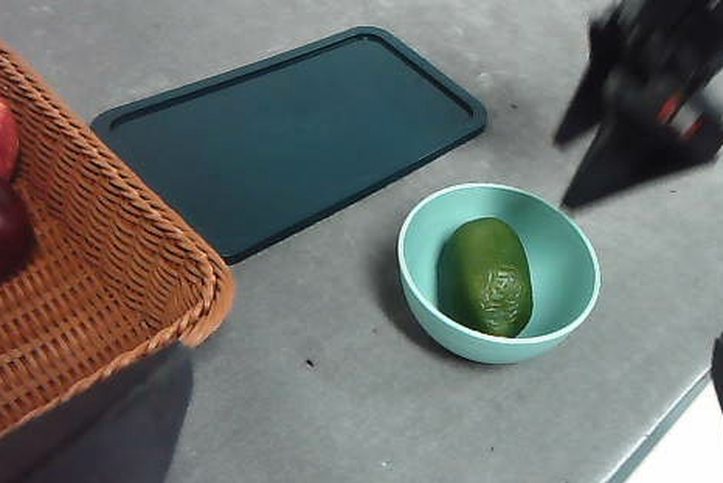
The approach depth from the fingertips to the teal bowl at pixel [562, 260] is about 12 inches.
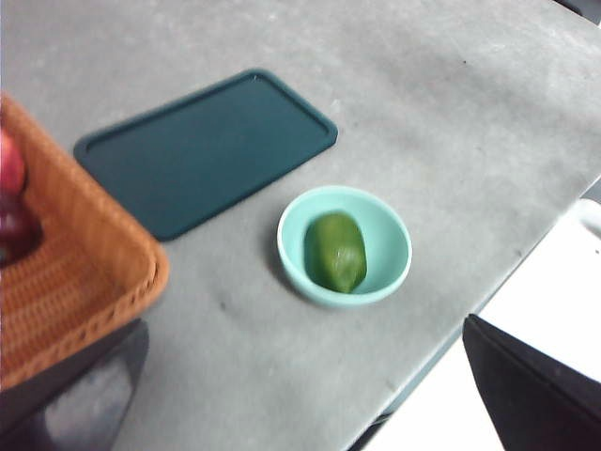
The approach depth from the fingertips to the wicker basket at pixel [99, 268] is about 9 inches.
